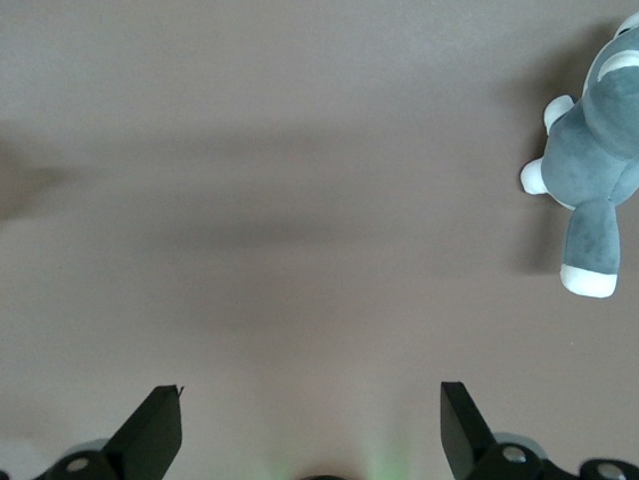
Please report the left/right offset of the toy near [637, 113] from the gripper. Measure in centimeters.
About 25.6 centimeters right, I think.
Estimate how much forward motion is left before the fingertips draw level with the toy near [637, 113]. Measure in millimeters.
207 millimeters ahead.
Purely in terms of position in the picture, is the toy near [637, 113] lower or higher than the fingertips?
The toy near [637, 113] is higher in the picture.
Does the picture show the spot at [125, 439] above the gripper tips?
No.
